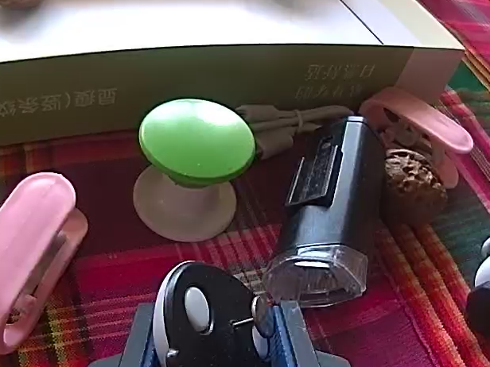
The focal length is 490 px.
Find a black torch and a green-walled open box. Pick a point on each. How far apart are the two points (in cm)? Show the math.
Black torch: at (326, 223), depth ≈ 13.1 cm
Green-walled open box: at (135, 97), depth ≈ 16.3 cm
Gap in the image plane ≈ 7.0 cm
Depth gap = 16.3 - 13.1 = 3.2 cm
Total distance = sqrt(gap in the image plane^2 + depth gap^2) = sqrt(7.0^2 + 3.2^2) = 7.7 cm
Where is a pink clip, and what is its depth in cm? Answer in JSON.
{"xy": [16, 257], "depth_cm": 11.2}
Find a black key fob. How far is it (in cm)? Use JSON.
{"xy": [207, 359], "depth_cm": 10.1}
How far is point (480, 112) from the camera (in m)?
0.235
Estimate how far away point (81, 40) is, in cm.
20.8
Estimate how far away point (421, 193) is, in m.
0.156
